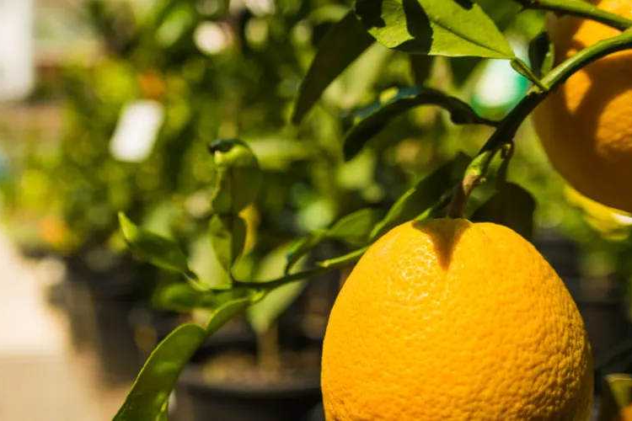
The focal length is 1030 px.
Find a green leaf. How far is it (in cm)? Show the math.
Pixel: (398, 109)
Edges: (346, 132), (463, 100)
Size in the image = √((463 − 346)² + (132 − 100)²) = 121 px
Physical size ≈ 4.1 cm
Distance from the camera = focal length × physical size ÷ size in the image = 1030 × 4.1 ÷ 121 = 34.9 cm
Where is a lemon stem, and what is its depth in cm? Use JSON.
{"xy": [527, 109], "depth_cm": 31.0}
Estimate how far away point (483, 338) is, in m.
0.30
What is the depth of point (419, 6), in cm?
32.4
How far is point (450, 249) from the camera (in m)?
0.30
